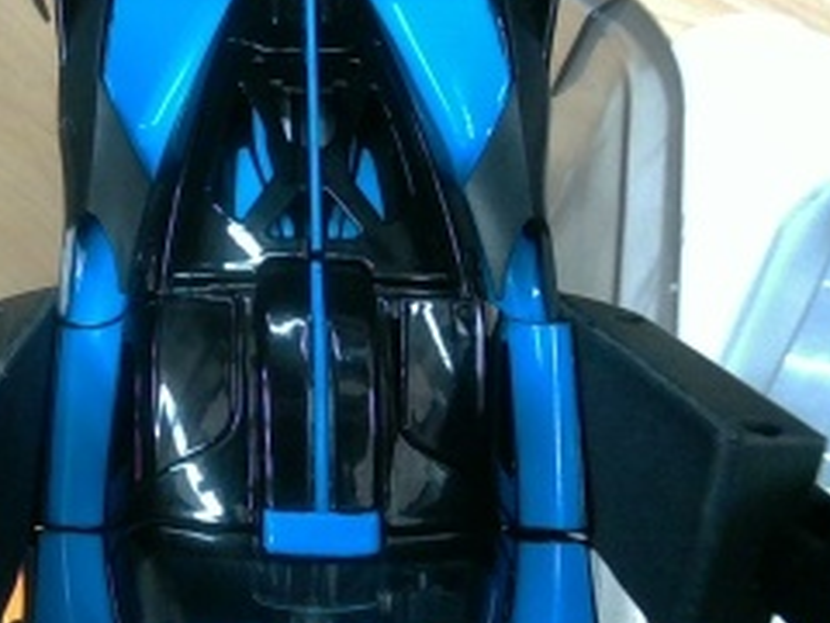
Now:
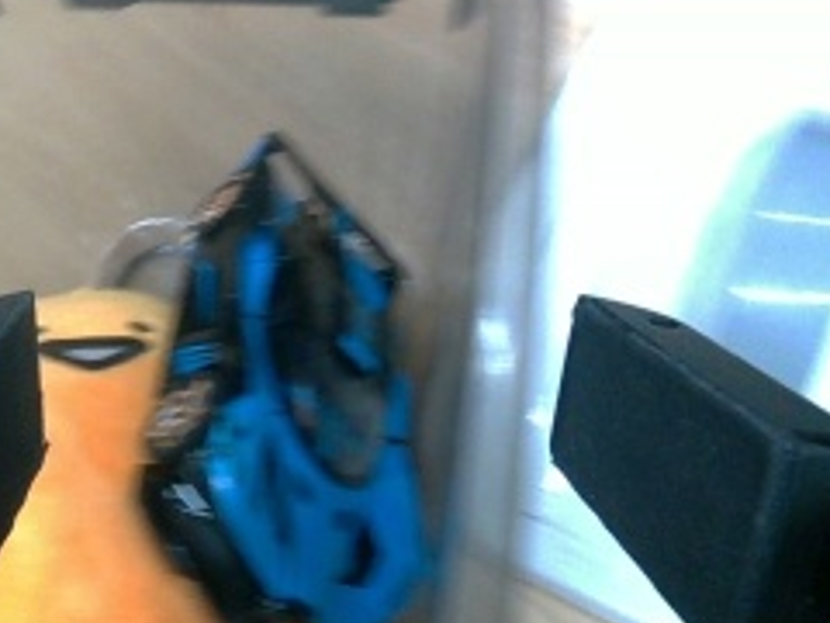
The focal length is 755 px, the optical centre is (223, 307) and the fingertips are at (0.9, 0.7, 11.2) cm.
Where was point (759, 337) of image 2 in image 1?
[819, 409]
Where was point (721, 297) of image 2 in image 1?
[784, 366]
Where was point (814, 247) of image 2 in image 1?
out of view
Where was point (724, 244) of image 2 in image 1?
[783, 309]
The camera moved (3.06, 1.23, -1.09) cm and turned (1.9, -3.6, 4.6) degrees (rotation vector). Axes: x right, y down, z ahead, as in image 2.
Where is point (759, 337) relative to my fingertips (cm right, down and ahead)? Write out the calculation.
Match in image 1: (819, 409)
Lens distortion: small
Corrected for the turn = (819, 409) rotated by (-1.9, 3.6, -4.6) degrees = (911, 388)
Disparity in x = 911 - 759 = 152 px
Pixels from centre = 911 - 223 = 688 px
Depth = (focal length * move right - pixels from centre * move ahead) / disparity = (755 * 3.06 - 688 * (-1.09)) / 152 = (2310.3 - (-749.92)) / 152 = 3060.22 / 152 = 20.1 cm
Right of the camera = (x - centre x) * depth / focal length = (759 - 223) * 20.1 / 755 = 14.3 cm
Down from the camera = (y - centre y) * depth / focal length = (337 - 307) * 20.1 / 755 = 0.8 cm
From the fingertips = (right, down, depth) - fingertips = (14.3, 0.8, 20.1) - (0.9, 0.7, 11.2) = (13.4, 0.1, 8.9) cm
Would closing now pinch that exact spot? no
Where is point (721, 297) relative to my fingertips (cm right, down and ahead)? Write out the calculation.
Match in image 1: (784, 366)
Lens distortion: small
Corrected for the turn = (784, 366) rotated by (-1.9, 3.6, -4.6) degrees = (867, 345)
Disparity in x = 867 - 721 = 146 px
Pixels from centre = 867 - 223 = 644 px
Depth = (focal length * move right - pixels from centre * move ahead) / disparity = (755 * 3.06 - 644 * (-1.09)) / 146 = (2310.3 - (-701.96)) / 146 = 3012.26 / 146 = 20.6 cm
Right of the camera = (x - centre x) * depth / focal length = (721 - 223) * 20.6 / 755 = 13.6 cm
Down from the camera = (y - centre y) * depth / focal length = (297 - 307) * 20.6 / 755 = -0.3 cm
From the fingertips = (right, down, depth) - fingertips = (13.6, -0.3, 20.6) - (0.9, 0.7, 11.2) = (12.7, -1.0, 9.4) cm
Would closing now pinch that exact spot? no
